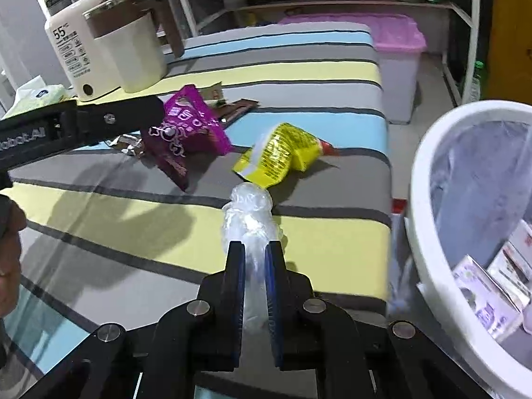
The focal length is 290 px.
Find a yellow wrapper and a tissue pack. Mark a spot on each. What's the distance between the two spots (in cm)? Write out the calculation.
Yellow wrapper: at (282, 155), depth: about 16.4 cm
Tissue pack: at (38, 96), depth: about 36.0 cm
Difference in the image plane: about 38.2 cm
Depth difference = 36.0 - 16.4 = 19.6 cm
Total distance = sqrt(difference in the image plane^2 + depth difference^2) = sqrt(38.2^2 + 19.6^2) = 42.9 cm
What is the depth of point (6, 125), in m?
0.081
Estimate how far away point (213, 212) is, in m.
0.181
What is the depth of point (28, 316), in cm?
14.8
